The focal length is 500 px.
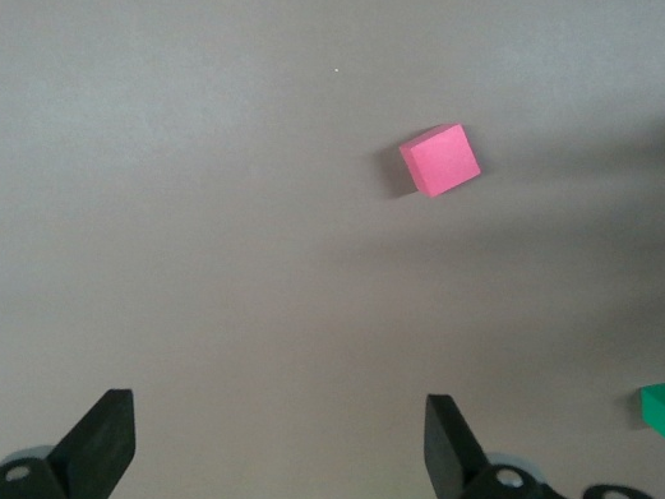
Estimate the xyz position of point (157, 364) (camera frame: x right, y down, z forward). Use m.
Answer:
(-0.226, 0.148, 0.633)

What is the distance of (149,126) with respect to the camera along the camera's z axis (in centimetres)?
56.1

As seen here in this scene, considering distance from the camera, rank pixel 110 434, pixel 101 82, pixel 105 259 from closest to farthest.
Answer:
pixel 110 434 → pixel 101 82 → pixel 105 259

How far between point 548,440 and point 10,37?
838 mm

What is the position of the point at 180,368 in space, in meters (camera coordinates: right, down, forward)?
(-0.197, 0.153, 0.636)

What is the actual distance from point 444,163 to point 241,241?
254 mm

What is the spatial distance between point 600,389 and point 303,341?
15.88 inches

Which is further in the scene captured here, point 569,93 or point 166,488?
point 166,488

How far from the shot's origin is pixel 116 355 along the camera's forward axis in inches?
24.70

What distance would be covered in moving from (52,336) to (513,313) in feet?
1.93

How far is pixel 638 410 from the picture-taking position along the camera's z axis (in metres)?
0.69

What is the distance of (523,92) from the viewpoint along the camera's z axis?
22.72 inches

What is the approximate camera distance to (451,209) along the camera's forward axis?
60.5 centimetres

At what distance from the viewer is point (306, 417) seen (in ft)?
2.17

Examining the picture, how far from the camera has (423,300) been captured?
63.2cm

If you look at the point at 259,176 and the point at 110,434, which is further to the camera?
the point at 259,176

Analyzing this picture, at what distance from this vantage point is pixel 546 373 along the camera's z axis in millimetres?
666

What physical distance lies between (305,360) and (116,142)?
35.5 cm

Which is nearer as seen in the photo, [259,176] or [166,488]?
[259,176]

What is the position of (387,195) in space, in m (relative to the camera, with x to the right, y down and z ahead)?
(0.065, -0.065, 0.597)

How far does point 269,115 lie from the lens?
1.858 ft

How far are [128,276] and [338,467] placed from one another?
0.38 meters

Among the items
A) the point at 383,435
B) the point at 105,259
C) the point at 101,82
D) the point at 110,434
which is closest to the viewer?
the point at 110,434
